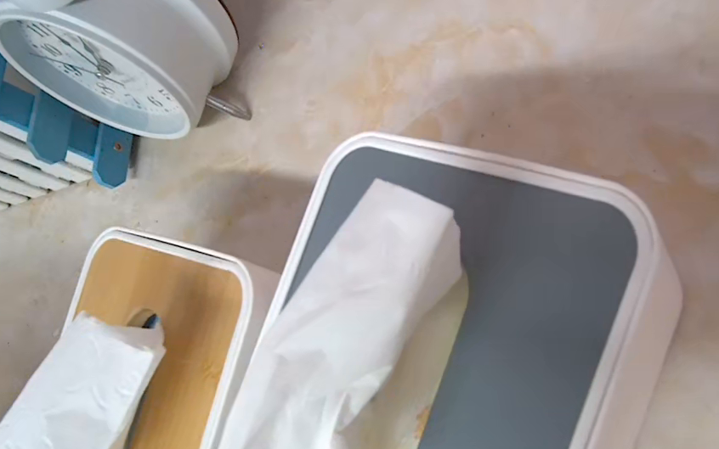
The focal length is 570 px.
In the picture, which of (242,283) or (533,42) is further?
(533,42)

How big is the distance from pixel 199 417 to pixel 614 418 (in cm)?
14.8

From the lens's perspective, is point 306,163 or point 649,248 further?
point 306,163

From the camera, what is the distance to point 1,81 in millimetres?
352

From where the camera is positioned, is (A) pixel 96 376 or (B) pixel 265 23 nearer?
(A) pixel 96 376

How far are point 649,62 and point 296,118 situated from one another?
18.3 cm

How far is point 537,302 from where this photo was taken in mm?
154

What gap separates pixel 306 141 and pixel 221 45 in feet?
0.223

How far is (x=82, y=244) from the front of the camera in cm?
42.7

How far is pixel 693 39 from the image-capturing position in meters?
0.212

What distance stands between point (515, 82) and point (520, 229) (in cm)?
10.8

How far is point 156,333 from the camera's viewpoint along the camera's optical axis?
0.212m

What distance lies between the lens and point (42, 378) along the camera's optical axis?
20.7 cm

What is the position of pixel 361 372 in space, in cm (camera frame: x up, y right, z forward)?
(-3.3, 0.1, 13.4)

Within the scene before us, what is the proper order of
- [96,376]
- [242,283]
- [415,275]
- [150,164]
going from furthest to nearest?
[150,164] → [242,283] → [96,376] → [415,275]

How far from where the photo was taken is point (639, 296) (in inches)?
5.50

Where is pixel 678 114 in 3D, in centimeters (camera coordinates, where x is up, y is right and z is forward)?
(3.7, 11.8, 20.7)

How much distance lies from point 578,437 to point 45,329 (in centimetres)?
40.0

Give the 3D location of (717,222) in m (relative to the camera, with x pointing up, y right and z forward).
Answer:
(0.000, 0.123, 0.186)

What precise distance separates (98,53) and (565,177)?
0.853 feet

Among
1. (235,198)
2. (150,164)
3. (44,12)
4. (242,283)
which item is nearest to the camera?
(242,283)

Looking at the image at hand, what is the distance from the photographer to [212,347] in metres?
0.223

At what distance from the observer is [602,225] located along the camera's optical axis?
0.495 feet
